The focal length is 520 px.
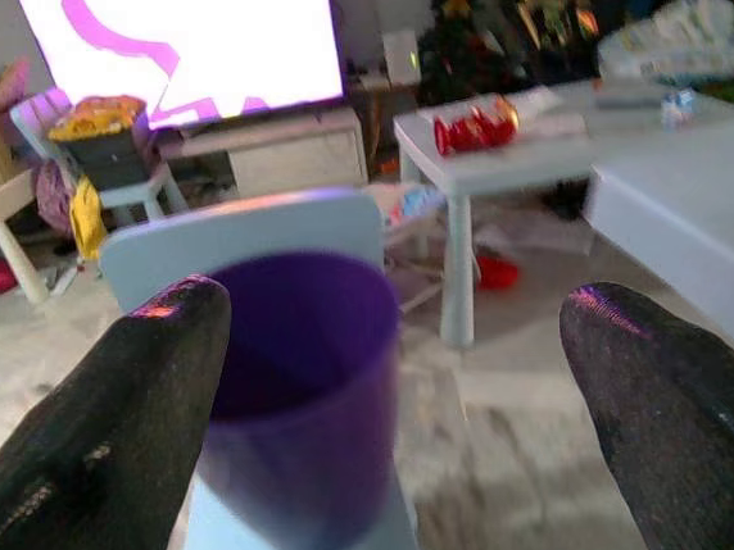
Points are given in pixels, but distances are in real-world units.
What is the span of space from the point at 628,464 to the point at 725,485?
0.067 feet

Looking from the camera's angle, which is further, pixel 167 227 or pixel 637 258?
pixel 167 227

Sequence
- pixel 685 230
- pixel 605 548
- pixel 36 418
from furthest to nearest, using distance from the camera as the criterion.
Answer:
1. pixel 605 548
2. pixel 685 230
3. pixel 36 418

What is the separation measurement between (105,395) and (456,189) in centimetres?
105.9

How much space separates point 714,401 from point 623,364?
18 mm

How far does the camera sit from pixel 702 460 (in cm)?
6.5

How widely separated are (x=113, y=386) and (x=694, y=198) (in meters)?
0.373

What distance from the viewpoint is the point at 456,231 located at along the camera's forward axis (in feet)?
3.770

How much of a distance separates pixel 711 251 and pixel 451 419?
0.889m

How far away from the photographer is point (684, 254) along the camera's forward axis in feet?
1.045

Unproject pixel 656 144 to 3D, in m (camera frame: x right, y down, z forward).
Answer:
(0.592, -0.268, 1.085)

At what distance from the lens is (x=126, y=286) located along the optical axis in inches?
26.00

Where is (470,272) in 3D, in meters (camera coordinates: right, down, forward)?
(0.237, -0.006, 1.215)

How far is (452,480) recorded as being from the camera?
1.007 m

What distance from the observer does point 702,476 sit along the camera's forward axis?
0.214ft

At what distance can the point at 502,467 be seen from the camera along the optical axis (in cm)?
101.4

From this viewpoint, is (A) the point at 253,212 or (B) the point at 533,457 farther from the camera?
(B) the point at 533,457

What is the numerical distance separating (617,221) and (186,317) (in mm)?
361

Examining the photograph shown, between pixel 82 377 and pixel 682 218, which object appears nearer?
pixel 82 377

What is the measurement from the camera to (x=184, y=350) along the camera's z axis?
0.075 m

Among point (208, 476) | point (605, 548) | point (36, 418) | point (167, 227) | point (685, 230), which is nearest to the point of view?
point (36, 418)

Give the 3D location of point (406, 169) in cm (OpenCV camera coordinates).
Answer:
(11.1, -30.1, 149.7)

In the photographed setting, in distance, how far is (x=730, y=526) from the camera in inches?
2.45
